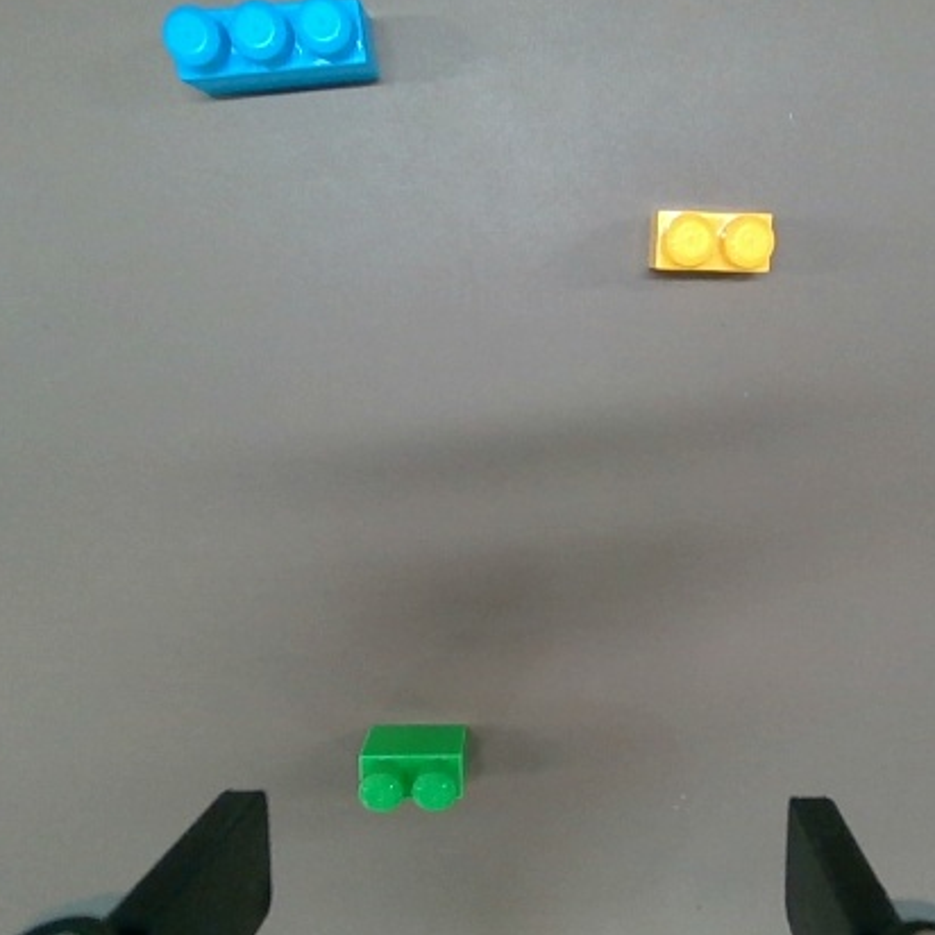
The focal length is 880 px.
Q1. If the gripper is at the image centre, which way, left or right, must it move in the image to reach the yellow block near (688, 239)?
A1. Right.

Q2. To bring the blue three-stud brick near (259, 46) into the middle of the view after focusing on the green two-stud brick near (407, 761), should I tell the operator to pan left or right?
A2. Left.

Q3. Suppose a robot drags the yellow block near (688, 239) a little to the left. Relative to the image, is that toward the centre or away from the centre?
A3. Toward the centre.

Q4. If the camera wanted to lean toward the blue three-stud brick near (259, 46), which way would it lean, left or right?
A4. Left.

